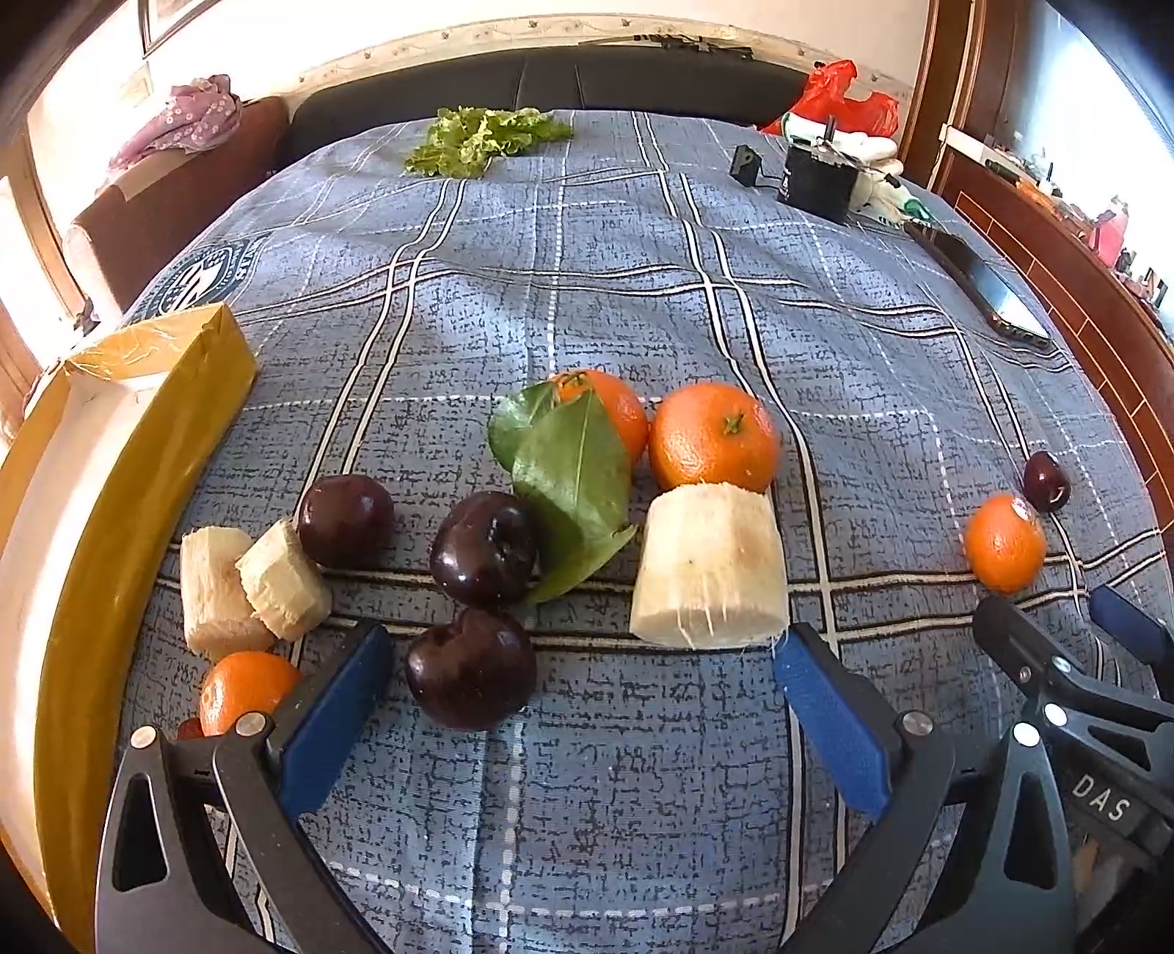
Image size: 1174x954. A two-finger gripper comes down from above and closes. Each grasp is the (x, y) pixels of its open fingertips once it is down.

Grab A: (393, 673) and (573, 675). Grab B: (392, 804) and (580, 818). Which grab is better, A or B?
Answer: A

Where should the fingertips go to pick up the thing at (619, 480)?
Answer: [[477, 465], [786, 496]]

